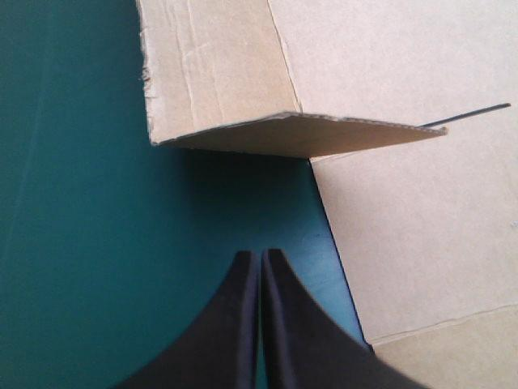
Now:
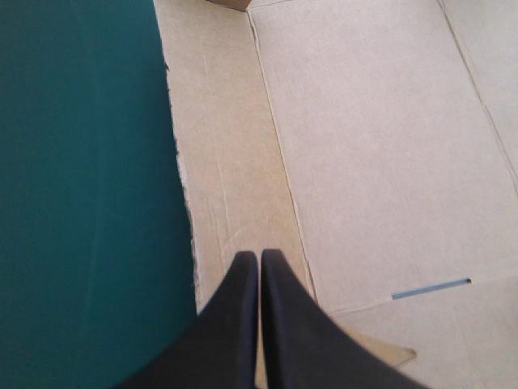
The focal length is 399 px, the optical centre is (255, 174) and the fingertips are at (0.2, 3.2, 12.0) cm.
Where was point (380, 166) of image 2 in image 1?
out of view
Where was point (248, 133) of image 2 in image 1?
out of view
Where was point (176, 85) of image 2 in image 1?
out of view
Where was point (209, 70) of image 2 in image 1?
out of view
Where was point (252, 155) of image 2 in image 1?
out of view
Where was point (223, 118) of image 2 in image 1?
out of view
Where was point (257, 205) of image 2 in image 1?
[232, 24]
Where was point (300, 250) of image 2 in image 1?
[288, 84]
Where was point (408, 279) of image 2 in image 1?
[428, 109]
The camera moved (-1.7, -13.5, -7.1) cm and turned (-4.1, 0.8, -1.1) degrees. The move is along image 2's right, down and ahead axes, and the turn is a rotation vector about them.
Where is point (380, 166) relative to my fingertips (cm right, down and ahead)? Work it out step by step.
Match in image 1: out of view, so can't triangulate
Depth by eye ≈ 33.5 cm
Right of the camera = (x − centre x) × depth / focal length = (380 − 255) × 33.5 / 399 = 10.5 cm
Down from the camera = (y − centre y) × depth / focal length = (166 − 174) × 33.5 / 399 = -0.7 cm
Offset = (right, down, depth) − fingertips = (10.5, -0.7, 33.5) − (0.2, 3.2, 12.0) = (10.3, -3.9, 21.5) cm
Is that point where the fingertips would close? no
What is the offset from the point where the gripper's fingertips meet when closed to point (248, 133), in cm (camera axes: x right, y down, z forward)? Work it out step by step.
Match in image 1: out of view, so can't triangulate
Depth by eye ≈ 33.7 cm
Right of the camera = (x − centre x) × depth / focal length = (248 − 255) × 33.7 / 399 = -0.6 cm
Down from the camera = (y − centre y) × depth / focal length = (133 − 174) × 33.7 / 399 = -3.5 cm
Offset = (right, down, depth) − fingertips = (-0.6, -3.5, 33.7) − (0.2, 3.2, 12.0) = (-0.8, -6.7, 21.7) cm
Is that point where the fingertips would close? no
